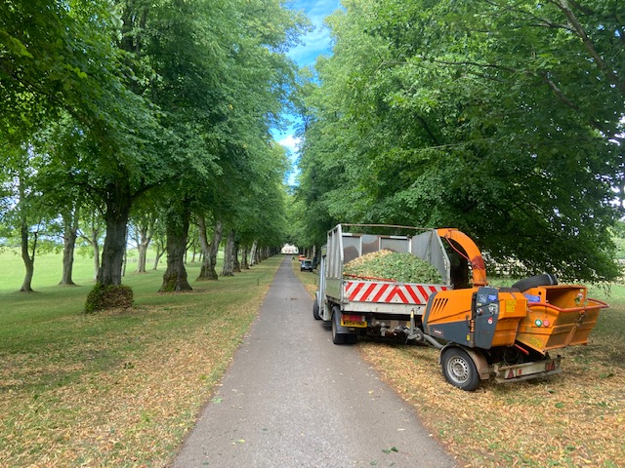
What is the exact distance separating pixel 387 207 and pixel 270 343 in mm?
6369

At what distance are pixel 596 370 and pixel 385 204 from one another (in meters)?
7.62

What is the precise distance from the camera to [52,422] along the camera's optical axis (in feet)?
14.1

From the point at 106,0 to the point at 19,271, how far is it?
192 ft

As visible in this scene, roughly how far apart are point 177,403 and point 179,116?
925 centimetres

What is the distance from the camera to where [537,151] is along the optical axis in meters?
7.62

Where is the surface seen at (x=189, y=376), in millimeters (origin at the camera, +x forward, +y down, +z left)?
(6117, 2204, 1888)

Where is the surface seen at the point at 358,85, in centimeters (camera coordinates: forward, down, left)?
(861, -323, -101)

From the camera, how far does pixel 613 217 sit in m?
10.3

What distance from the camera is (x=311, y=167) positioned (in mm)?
26266

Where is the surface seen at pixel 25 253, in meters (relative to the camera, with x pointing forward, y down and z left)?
(28.27, 1.36, 20.40)

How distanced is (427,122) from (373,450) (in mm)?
10676

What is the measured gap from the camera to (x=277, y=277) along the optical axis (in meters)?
34.1

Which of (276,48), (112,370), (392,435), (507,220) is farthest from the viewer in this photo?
(276,48)

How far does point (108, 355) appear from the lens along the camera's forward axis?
24.7 ft

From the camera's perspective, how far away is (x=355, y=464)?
358cm

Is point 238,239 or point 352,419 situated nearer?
point 352,419

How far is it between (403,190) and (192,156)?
249 inches

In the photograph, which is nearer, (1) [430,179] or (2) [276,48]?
(1) [430,179]

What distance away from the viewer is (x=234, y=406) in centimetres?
493

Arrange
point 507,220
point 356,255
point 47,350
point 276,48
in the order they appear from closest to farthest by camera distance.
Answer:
point 47,350 → point 356,255 → point 507,220 → point 276,48

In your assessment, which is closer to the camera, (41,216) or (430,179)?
(430,179)

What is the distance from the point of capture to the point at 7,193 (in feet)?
76.3
